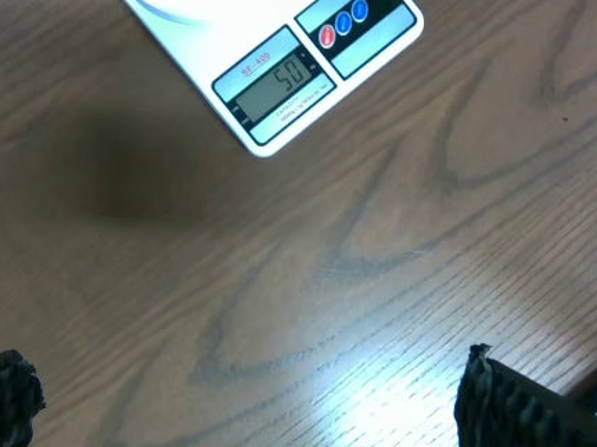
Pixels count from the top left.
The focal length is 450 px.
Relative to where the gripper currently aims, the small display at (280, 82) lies 0.021 m to the right and 0.025 m up.
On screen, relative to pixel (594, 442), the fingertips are higher.
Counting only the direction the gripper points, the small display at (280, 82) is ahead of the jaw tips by 0.245 m.
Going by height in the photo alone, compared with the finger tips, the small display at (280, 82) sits higher.
